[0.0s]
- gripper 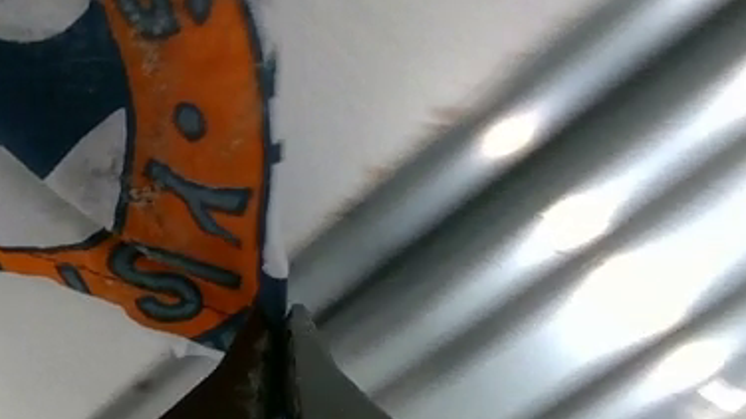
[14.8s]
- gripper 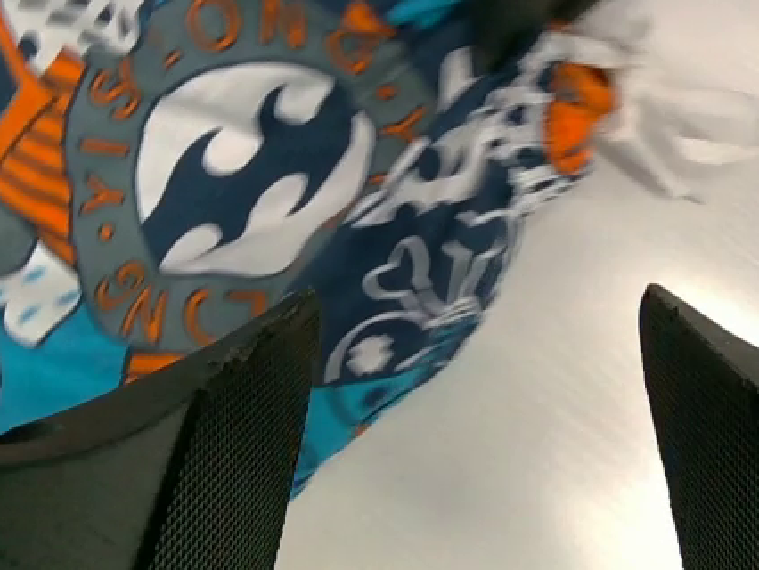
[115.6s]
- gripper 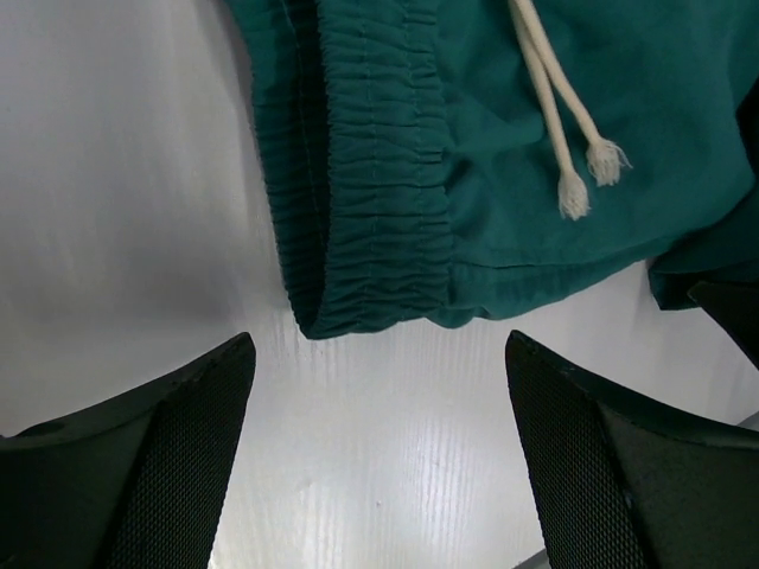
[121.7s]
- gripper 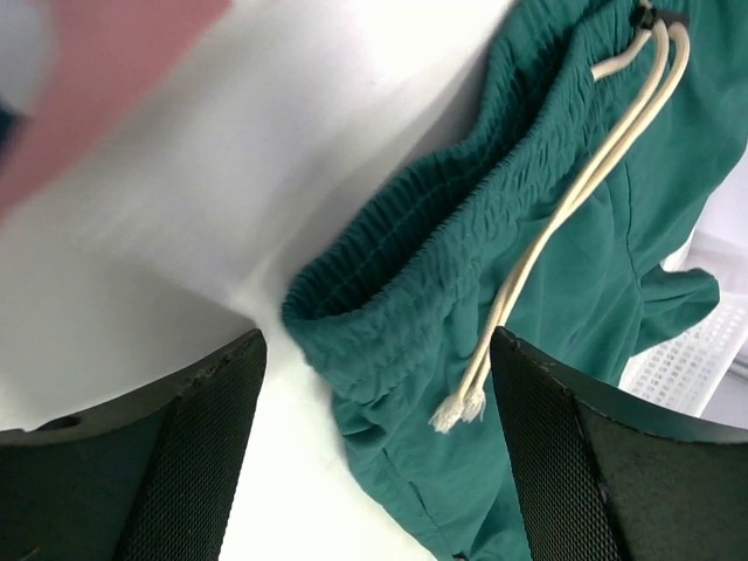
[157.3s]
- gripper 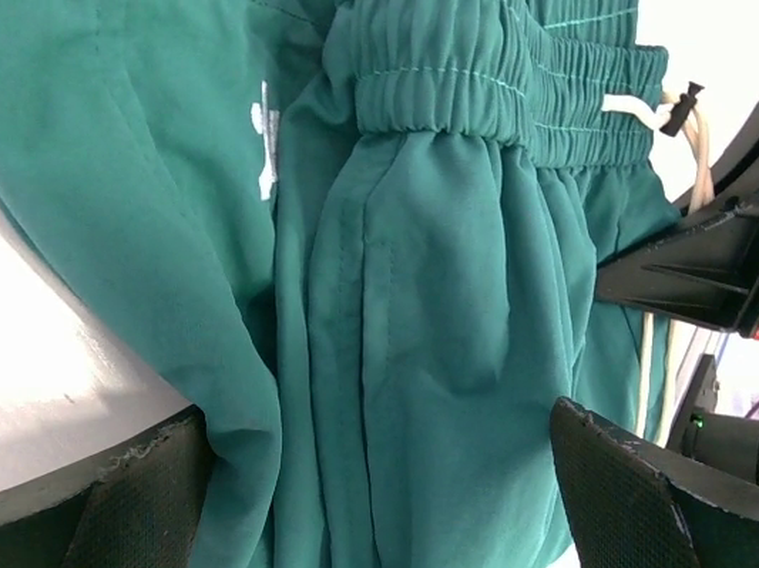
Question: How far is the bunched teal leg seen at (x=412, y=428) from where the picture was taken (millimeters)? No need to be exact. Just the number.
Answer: 163

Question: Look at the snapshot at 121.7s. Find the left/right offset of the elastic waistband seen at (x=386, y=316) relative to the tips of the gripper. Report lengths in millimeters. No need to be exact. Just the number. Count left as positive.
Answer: -6

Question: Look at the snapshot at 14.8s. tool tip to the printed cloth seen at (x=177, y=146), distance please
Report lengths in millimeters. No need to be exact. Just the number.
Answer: 182

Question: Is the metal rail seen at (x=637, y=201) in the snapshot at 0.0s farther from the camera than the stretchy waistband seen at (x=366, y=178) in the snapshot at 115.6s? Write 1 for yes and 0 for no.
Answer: 1

